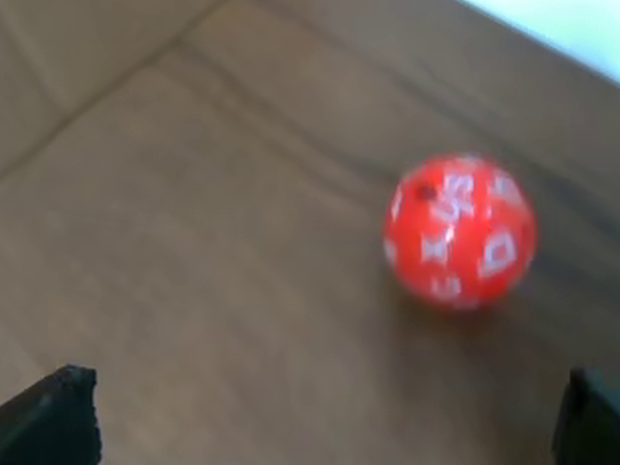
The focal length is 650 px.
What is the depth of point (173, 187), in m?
0.344
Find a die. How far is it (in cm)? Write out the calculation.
Position in the image: (460, 233)
Edge pixels: (384, 232), (536, 232)
Span in pixels = 536 − 384 = 152 px
Real span ≈ 6.2 cm
Distance = focal length × real span / span in pixels = 650 × 6.2 / 152 = 26.5 cm
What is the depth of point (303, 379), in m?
0.287
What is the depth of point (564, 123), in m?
0.356
